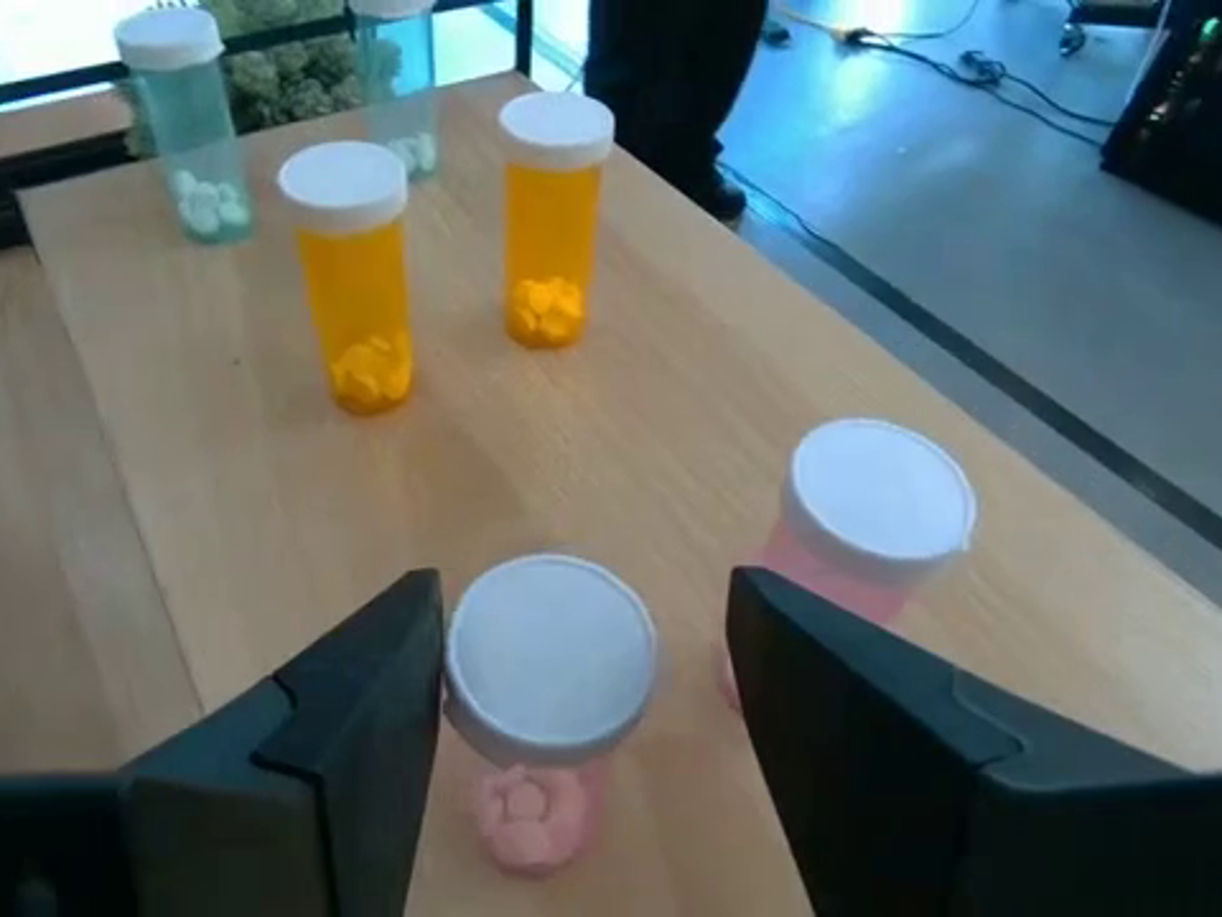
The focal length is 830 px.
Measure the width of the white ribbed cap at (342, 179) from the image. 1.0 in.
